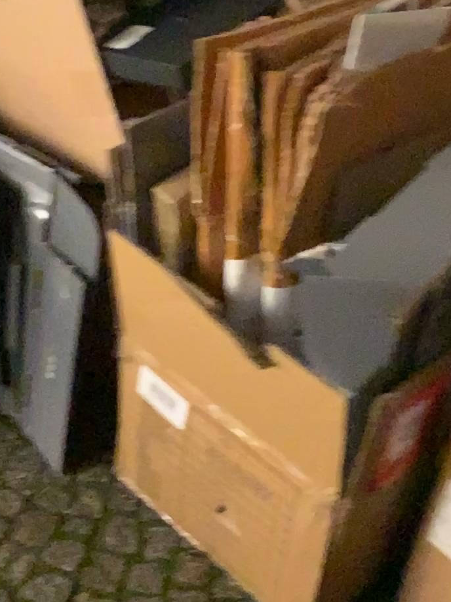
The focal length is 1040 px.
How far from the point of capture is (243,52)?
4.04 feet

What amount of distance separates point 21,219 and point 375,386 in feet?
2.11

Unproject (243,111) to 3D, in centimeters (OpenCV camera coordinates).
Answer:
(2, -22, 121)

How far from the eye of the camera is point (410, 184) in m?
1.25

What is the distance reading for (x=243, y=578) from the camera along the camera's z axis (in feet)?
5.03

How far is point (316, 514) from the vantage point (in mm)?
1366

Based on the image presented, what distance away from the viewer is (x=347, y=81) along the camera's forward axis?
116cm

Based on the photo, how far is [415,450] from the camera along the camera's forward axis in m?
1.31

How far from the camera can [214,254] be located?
1286 millimetres

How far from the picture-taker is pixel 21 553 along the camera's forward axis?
157 centimetres

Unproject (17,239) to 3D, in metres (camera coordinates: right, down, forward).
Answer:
(-0.31, -0.09, 1.58)

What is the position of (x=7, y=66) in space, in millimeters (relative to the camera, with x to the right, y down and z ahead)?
(-332, -357, 1589)

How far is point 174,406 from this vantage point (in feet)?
4.78
